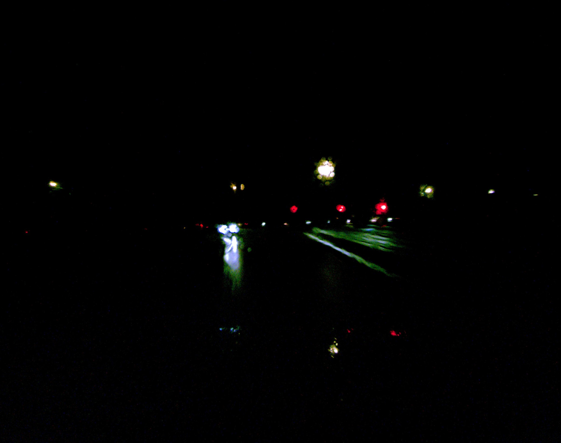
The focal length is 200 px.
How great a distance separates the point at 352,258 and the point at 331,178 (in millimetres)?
10619

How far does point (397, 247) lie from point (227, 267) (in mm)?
5704

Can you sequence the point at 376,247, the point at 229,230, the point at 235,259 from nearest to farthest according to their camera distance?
the point at 376,247 < the point at 235,259 < the point at 229,230

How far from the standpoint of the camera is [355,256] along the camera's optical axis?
739 centimetres

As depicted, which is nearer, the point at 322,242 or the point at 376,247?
the point at 376,247

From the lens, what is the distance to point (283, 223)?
71.6 metres

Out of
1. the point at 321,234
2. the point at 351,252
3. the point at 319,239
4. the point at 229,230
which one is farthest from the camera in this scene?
the point at 229,230

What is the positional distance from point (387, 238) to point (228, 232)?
21337 millimetres

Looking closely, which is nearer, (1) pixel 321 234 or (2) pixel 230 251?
(2) pixel 230 251

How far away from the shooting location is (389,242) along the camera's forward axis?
5.41 metres

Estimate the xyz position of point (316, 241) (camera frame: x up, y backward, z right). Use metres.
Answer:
(-1.24, -13.66, 2.39)

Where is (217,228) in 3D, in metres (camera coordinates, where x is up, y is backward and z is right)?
(-0.64, -25.17, -8.22)

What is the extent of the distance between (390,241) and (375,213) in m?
36.5

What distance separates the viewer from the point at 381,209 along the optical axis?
125 ft

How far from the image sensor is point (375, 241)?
6224 millimetres

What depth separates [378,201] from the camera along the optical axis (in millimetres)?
38301

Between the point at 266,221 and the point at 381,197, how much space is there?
42539 mm

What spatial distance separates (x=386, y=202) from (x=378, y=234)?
3630 cm

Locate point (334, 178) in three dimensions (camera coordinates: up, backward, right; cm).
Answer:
(380, -1662, 444)

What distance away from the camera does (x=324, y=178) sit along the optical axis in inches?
2077

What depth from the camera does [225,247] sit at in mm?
13117

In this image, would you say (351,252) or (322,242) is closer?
(351,252)

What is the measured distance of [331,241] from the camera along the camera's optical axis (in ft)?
38.8
